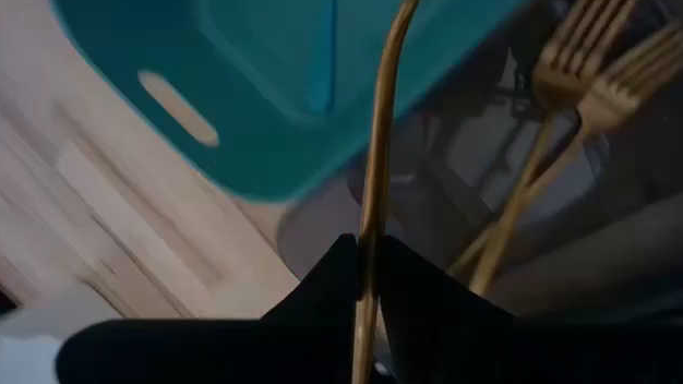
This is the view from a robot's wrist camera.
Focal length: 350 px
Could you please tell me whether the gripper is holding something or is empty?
The gripper is holding a thin, gold-coloured utensil handle.
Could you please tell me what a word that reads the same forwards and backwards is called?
A palindrome
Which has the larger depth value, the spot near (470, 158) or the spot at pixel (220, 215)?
The spot at pixel (220, 215).
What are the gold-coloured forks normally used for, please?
Forks are normally used for picking up and eating food.
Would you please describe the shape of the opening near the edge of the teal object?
The opening is a long, narrow slot with rounded ends.
